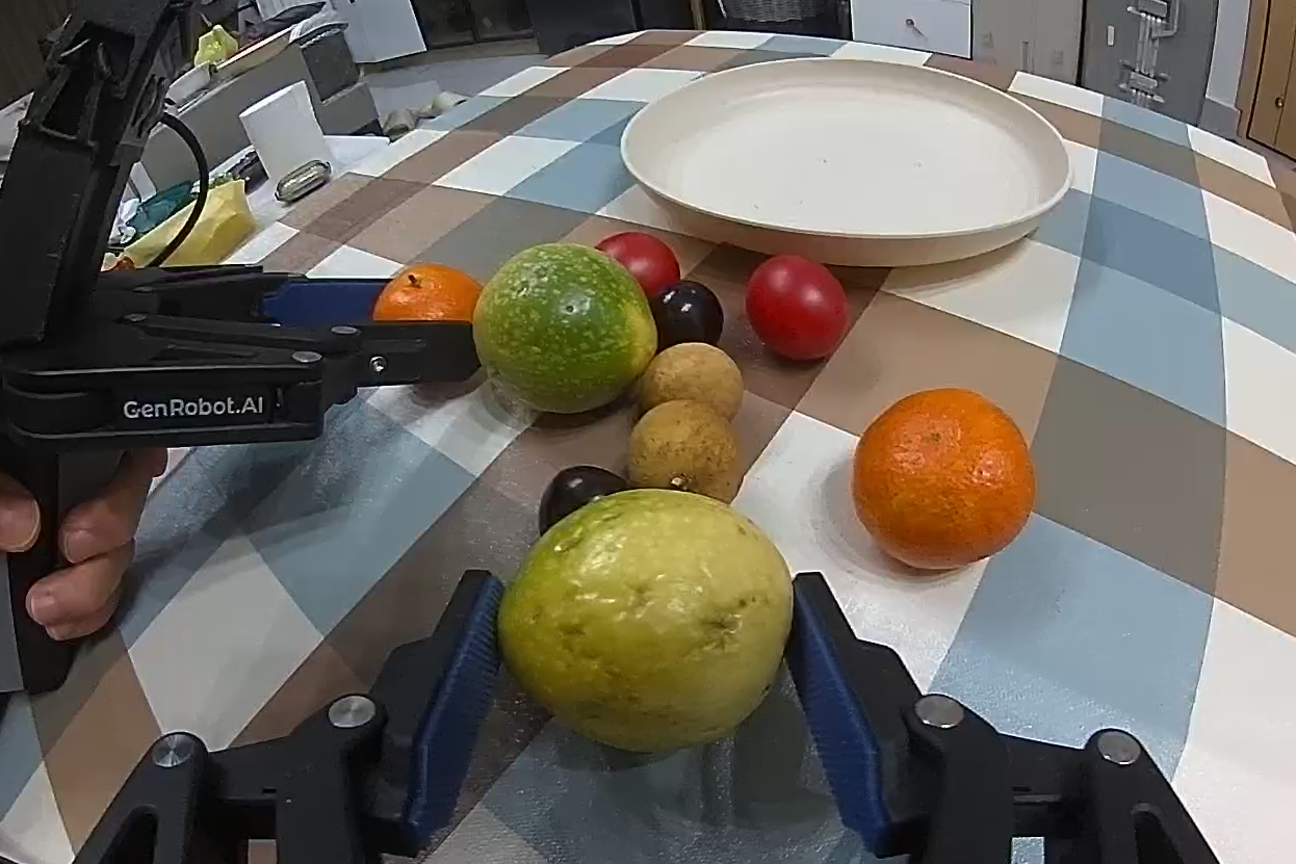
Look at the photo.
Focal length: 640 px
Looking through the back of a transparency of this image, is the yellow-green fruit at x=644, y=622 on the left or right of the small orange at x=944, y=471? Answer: Right
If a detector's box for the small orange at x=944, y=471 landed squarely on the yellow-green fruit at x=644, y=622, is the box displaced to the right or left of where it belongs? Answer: Left
